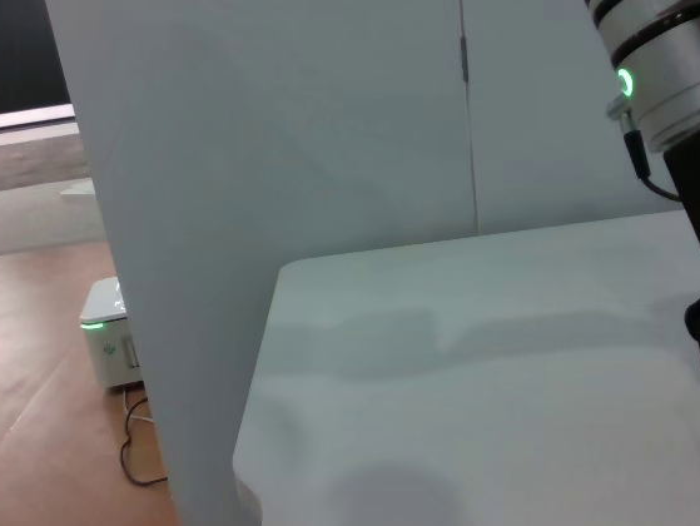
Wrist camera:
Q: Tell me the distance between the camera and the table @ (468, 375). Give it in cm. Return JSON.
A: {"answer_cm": 51.2}
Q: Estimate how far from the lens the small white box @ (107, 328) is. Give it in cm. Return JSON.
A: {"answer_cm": 202.6}
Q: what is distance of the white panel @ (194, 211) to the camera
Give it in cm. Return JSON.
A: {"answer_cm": 75.3}
